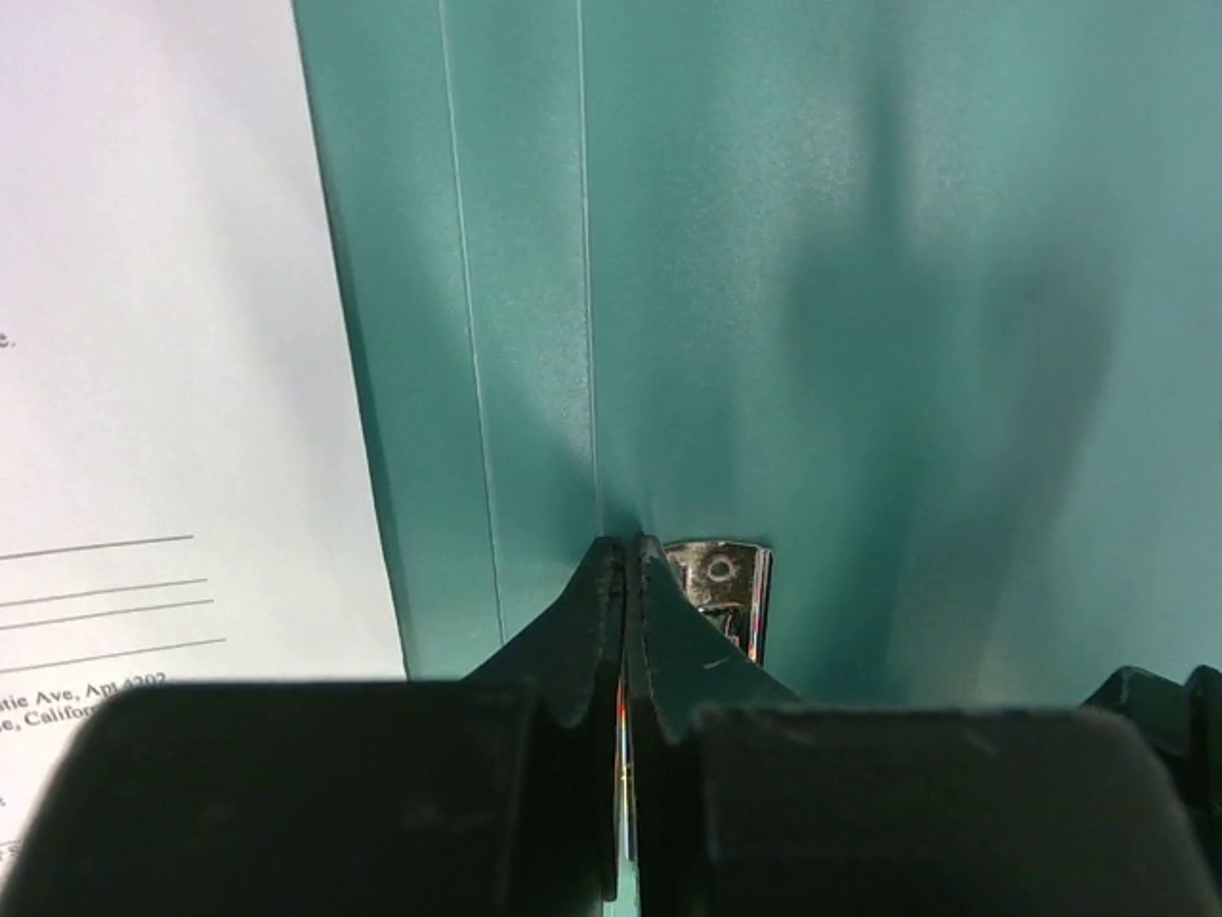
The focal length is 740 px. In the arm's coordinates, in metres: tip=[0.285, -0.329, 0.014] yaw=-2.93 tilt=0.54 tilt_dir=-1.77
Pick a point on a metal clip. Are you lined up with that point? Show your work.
Metal clip: at (726, 579)
Spot straight below the gripper: (620, 554)
Offset right in the picture ~ 0.021 m
Offset up in the picture ~ -0.006 m
Picture right, in the arm's axes = (cos(yaw), sin(yaw)) = (cos(-2.93), sin(-2.93)) = (-0.978, -0.210)
Picture up, in the arm's axes = (-sin(yaw), cos(yaw)) = (0.210, -0.978)
Move = offset right * picture right + offset up * picture up = 0.021 * (-0.978, -0.210) + (-0.006) * (0.210, -0.978) = (-0.022, 0.001) m
New position = tip + move = (0.285, -0.329) + (-0.022, 0.001) = (0.263, -0.328) m
Length of the move = sqrt((-0.022)**2 + 0.001**2) = 0.022 m
Lined up (within 0.02 m)? 0.022 >= 0.02, so no
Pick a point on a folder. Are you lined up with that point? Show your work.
Folder: at (860, 287)
Spot straight below the gripper: (620, 554)
Offset right in the picture ~ 0.044 m
Offset up in the picture ~ 0.053 m
Picture right, in the arm's axes = (cos(yaw), sin(yaw)) = (cos(-2.93), sin(-2.93)) = (-0.978, -0.210)
Picture up, in the arm's axes = (-sin(yaw), cos(yaw)) = (0.210, -0.978)
Move = offset right * picture right + offset up * picture up = 0.044 * (-0.978, -0.210) + 0.053 * (0.210, -0.978) = (-0.032, -0.061) m
New position = tip + move = (0.285, -0.329) + (-0.032, -0.061) = (0.253, -0.390) m
Length of the move = sqrt((-0.032)**2 + (-0.061)**2) = 0.069 m
Lined up (within 0.02 m)? 0.069 >= 0.02, so no
